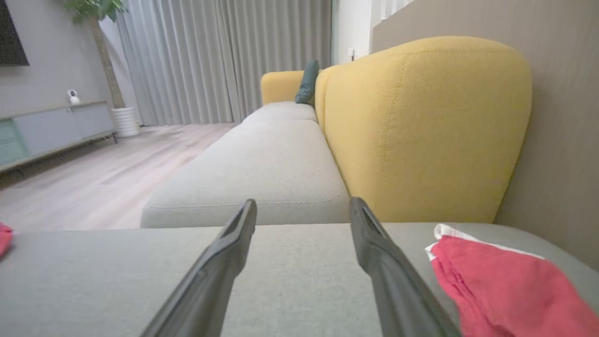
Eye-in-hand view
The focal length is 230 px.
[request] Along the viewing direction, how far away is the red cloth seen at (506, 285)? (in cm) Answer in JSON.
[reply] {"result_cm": 22}
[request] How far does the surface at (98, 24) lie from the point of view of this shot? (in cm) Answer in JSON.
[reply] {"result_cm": 263}
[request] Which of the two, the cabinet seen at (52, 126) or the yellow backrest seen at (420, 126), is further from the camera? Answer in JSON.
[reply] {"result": "cabinet"}
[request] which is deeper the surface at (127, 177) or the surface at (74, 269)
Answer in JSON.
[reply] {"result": "surface at (127, 177)"}
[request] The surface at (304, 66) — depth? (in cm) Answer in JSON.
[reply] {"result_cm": 343}
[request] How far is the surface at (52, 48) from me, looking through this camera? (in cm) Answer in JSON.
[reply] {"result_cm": 223}
